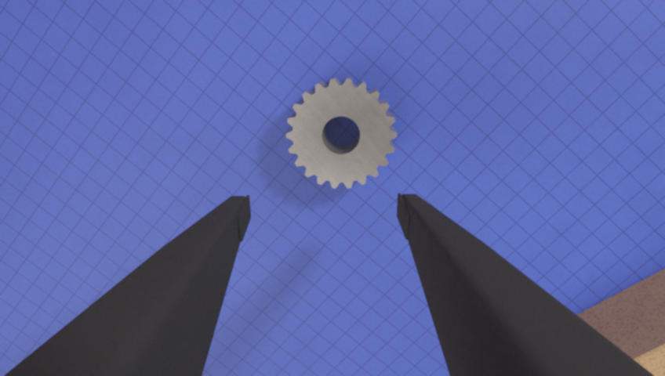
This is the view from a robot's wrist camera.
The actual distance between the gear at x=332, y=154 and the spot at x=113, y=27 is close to 0.099 m.
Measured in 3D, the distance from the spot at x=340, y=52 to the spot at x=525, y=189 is 0.092 m.
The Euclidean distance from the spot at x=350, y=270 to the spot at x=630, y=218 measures 0.117 m.
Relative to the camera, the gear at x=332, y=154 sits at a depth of 0.167 m.
